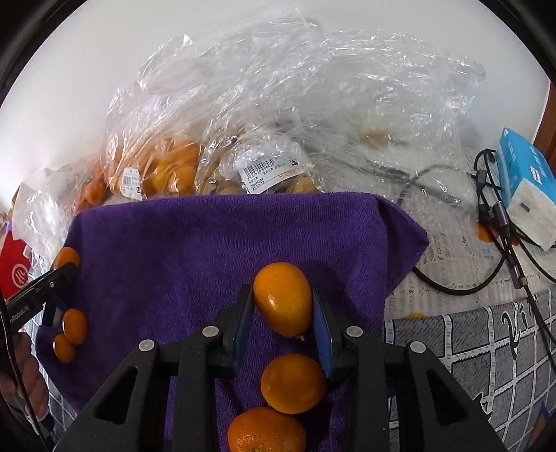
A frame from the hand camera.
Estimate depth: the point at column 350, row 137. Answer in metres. Around 0.163 metres
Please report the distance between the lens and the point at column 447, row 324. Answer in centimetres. Around 10.1 centimetres
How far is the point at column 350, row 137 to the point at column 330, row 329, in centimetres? Around 15.3 centimetres
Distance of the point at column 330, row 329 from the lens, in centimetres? Around 7.7 centimetres
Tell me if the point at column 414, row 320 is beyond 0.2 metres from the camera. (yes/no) No
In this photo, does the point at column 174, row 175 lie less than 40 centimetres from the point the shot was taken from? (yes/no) Yes
